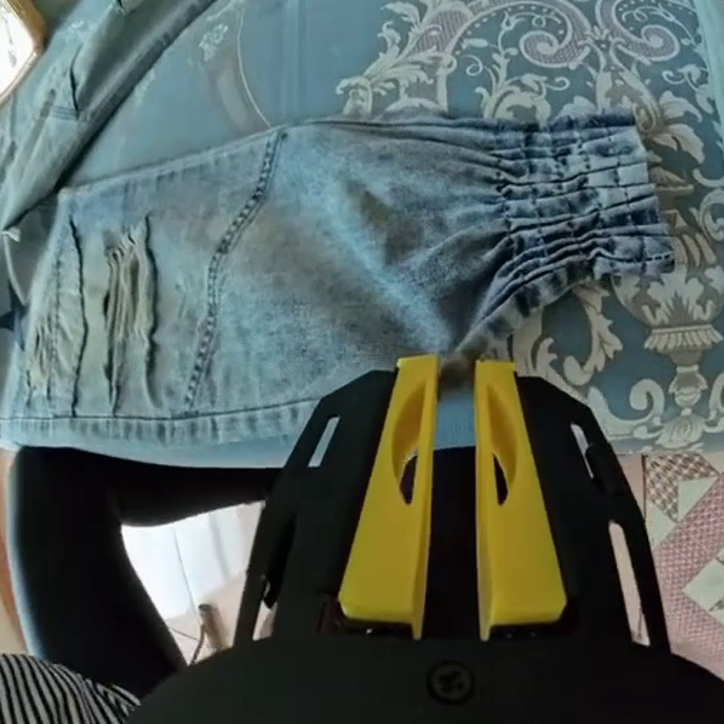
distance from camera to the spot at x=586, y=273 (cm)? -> 15.3 cm.
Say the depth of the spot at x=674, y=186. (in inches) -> 5.5 in.
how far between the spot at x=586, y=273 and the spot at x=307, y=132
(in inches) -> 7.0 in.
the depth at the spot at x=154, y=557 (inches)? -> 41.7 in.
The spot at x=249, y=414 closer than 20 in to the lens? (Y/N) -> Y.
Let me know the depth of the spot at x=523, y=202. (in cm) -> 16.1 cm.
